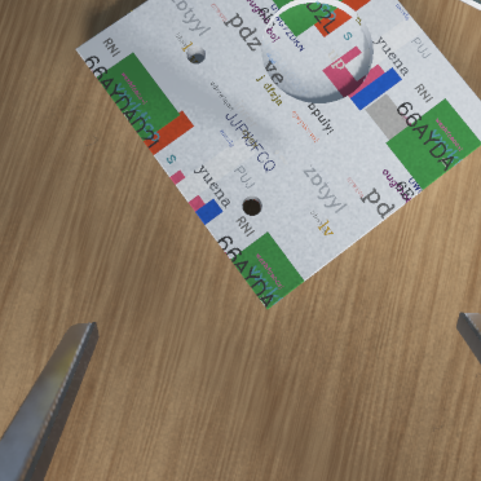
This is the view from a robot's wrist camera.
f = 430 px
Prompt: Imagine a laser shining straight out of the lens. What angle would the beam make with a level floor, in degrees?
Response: 89°.

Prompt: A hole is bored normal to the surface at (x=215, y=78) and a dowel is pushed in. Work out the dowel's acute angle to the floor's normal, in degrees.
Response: 0°.

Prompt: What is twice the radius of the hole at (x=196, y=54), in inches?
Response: 0.3 in.

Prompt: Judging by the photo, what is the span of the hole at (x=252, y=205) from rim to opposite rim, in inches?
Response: 0.3 in.

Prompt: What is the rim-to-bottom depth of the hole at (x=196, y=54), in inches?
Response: 0.3 in.

